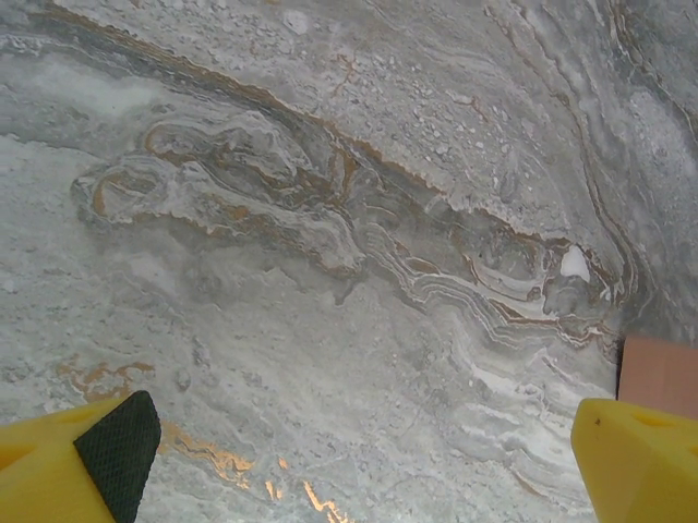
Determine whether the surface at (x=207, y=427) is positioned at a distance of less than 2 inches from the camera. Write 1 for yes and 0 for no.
0
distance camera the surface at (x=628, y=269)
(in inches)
Depth: 9.5 inches.
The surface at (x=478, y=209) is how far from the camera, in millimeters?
Somewhere near 203 millimeters.
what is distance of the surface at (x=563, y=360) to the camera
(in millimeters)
I'd say 215 millimeters.
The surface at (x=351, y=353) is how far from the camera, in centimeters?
Around 17.1 centimeters.
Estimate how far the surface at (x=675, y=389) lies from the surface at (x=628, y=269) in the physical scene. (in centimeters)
Around 6.7 centimeters.
